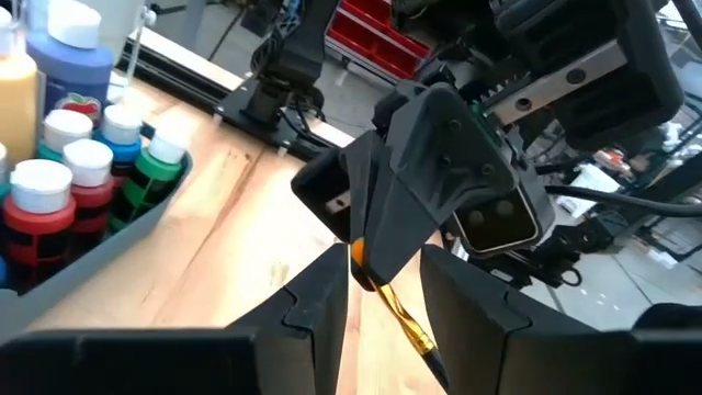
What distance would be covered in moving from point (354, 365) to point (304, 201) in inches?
7.78

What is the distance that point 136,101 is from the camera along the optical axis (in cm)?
47.2

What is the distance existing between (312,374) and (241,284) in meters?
0.307

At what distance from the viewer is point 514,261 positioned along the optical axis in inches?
26.19

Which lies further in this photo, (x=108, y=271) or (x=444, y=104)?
(x=108, y=271)

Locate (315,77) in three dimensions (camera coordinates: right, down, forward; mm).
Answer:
(-55, -177, 508)

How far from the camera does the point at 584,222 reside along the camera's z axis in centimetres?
62.7

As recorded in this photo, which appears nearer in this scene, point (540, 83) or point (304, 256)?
point (540, 83)

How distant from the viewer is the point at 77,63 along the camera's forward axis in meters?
0.248

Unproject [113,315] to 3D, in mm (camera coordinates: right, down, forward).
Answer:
(-183, 87, 268)

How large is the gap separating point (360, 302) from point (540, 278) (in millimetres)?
457

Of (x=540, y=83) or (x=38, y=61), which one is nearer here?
(x=540, y=83)

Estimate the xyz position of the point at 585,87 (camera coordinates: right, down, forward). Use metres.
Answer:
(0.091, -0.045, 0.138)

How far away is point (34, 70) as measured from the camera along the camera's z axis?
21.9 cm

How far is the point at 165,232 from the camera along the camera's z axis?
0.346 m

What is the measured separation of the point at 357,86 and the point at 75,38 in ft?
13.436

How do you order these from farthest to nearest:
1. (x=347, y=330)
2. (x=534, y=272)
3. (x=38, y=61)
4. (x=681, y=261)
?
1. (x=681, y=261)
2. (x=534, y=272)
3. (x=347, y=330)
4. (x=38, y=61)

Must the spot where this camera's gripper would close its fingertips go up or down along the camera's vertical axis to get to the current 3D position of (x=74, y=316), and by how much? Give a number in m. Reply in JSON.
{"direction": "down", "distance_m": 0.065}

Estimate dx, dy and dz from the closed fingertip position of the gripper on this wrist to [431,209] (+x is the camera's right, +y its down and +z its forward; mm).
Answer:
(21, -16, 34)

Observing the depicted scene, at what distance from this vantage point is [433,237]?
0.603m

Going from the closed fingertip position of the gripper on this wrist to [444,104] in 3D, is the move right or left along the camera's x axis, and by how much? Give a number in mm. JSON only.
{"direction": "right", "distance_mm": 27}

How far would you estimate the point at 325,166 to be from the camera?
0.212m

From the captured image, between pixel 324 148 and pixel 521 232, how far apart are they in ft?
1.458

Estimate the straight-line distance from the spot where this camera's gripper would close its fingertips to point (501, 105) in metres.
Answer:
0.088

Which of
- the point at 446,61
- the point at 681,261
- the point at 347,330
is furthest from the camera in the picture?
the point at 681,261

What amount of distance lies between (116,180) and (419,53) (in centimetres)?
390.3

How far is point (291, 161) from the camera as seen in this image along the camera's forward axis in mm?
557
